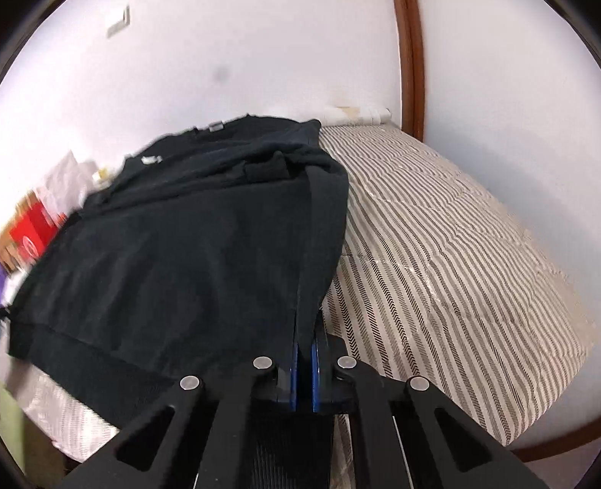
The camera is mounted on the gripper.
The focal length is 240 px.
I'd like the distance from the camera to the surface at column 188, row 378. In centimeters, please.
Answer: 6.2
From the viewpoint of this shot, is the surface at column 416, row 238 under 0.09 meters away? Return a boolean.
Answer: False
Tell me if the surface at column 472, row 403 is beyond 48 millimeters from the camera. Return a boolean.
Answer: True
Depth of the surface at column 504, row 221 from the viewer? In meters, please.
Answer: 0.204
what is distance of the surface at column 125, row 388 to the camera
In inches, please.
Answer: 3.9
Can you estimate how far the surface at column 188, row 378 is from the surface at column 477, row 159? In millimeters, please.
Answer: 598
